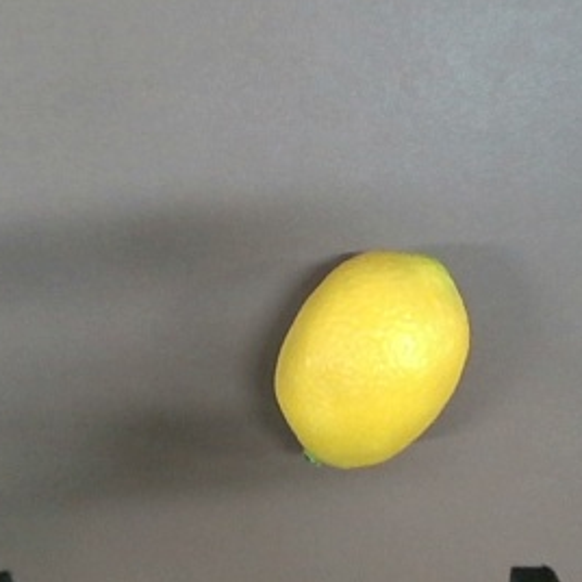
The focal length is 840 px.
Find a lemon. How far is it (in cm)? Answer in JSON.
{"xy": [370, 357], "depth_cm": 28.8}
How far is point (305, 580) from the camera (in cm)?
36.2
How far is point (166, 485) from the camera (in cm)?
35.8
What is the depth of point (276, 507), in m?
0.36
